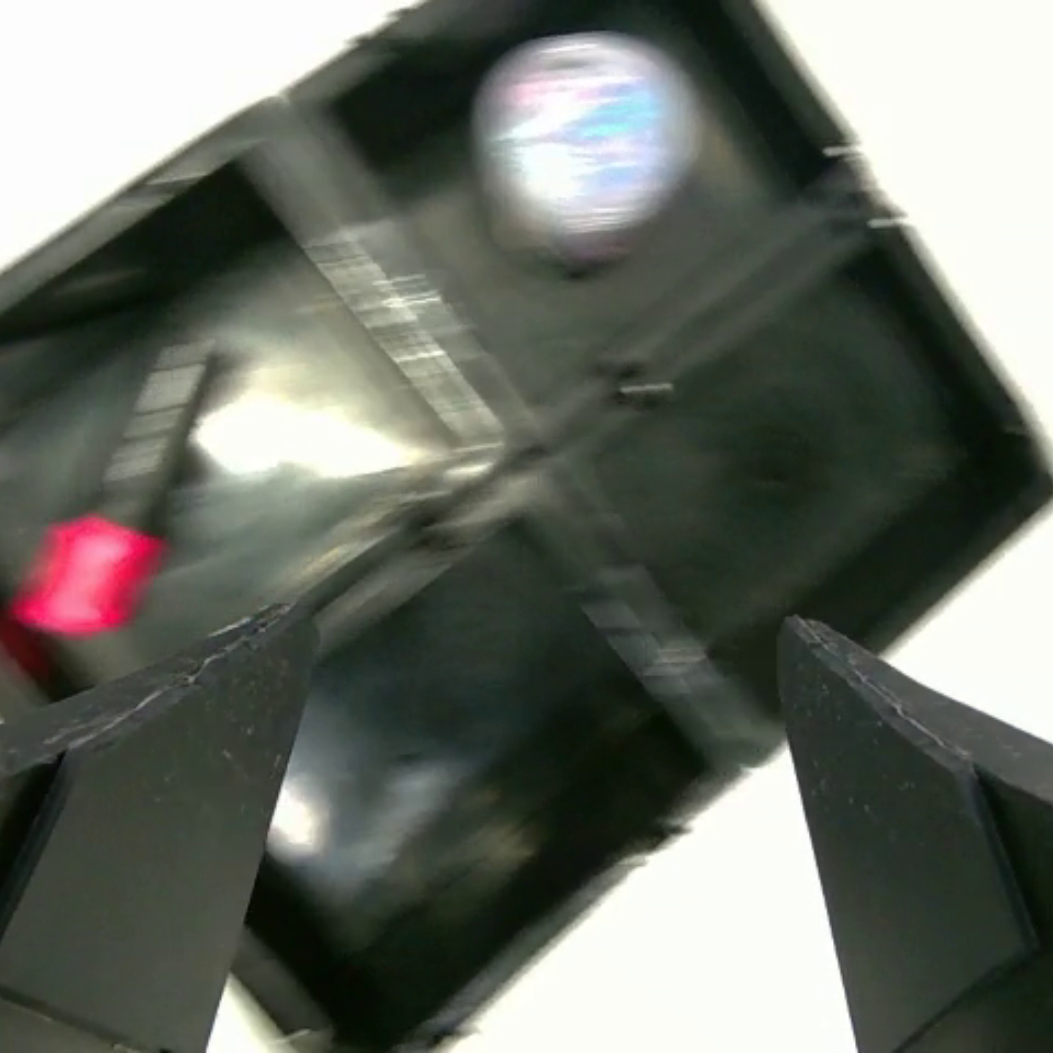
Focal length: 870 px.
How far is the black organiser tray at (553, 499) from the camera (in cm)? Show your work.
True size ≈ 23.1 cm
Opposite edges: (187, 150), (739, 769)
Apparent size = sqrt((739 - 187)^2 + (769 - 150)^2) = 829 px
Depth = focal length * true size / apparent size = 870 * 23.1 / 829 = 24.2 cm
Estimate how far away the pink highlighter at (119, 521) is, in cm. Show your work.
True size ≈ 10.8 cm
Opposite edges: (57, 633), (214, 351)
Apparent size = sqrt((214 - 57)^2 + (633 - 351)^2) = 323 px
Depth = focal length * true size / apparent size = 870 * 10.8 / 323 = 29.1 cm
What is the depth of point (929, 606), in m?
0.28
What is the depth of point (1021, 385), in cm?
36.9
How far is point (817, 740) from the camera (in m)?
0.12
